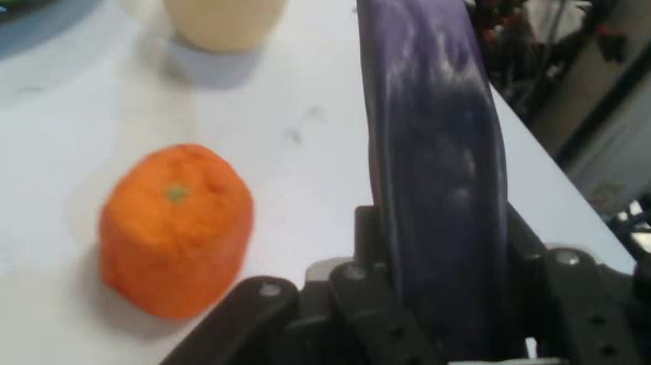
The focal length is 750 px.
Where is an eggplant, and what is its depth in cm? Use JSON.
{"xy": [437, 150], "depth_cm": 15.4}
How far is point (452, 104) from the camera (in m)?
0.155
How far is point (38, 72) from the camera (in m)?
0.371
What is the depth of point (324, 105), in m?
0.394
